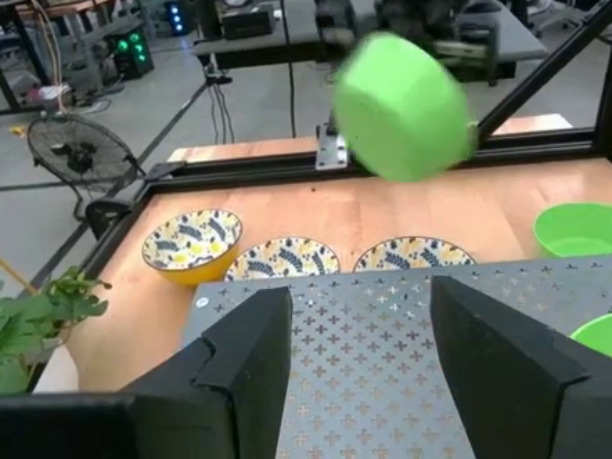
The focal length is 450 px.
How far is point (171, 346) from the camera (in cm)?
47.7
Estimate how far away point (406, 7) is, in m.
0.396
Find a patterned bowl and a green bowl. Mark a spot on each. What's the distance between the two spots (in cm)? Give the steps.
Patterned bowl: at (288, 257), depth ≈ 53.3 cm
Green bowl: at (580, 230), depth ≈ 53.4 cm
Difference in the image plane ≈ 35.2 cm
Depth difference = 53.4 − 53.3 = 0.1 cm
Distance = √(difference in the image plane² + depth difference²) = √(35.2² + 0.1²) = 35.2 cm
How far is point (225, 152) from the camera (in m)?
0.852
